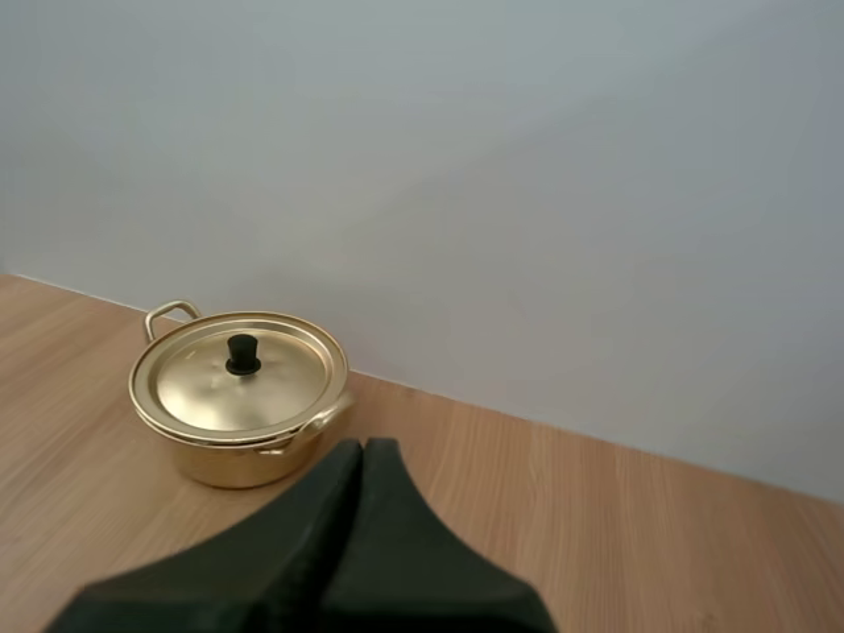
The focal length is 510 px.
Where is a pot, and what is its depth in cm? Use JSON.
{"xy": [241, 389], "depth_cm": 39.3}
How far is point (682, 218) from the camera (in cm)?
38.8
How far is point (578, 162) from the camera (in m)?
0.39
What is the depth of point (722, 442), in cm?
47.4
